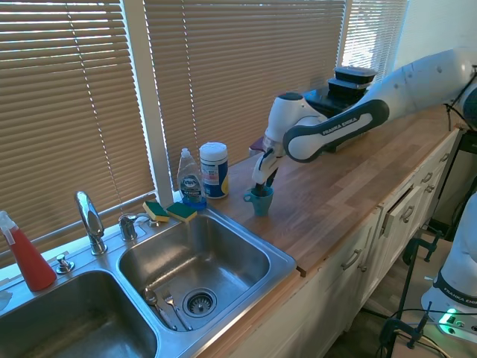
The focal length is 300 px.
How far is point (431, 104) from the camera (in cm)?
65.2
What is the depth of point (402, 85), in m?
0.646
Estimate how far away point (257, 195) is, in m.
0.991
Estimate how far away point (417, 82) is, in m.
0.632
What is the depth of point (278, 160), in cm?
94.6
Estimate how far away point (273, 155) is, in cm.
89.3
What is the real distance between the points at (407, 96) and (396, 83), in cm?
3.8
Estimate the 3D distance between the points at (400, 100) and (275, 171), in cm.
45.5
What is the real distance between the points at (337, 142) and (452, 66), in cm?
26.1
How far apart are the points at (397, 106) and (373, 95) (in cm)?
5.6
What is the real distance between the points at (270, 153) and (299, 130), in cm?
15.4
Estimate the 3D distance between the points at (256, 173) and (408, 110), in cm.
41.6
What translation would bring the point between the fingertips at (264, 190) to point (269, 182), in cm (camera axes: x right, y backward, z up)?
2.0, -2.2, 2.8
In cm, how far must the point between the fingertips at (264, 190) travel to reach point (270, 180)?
4.3
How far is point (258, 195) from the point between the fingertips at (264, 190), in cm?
5.1
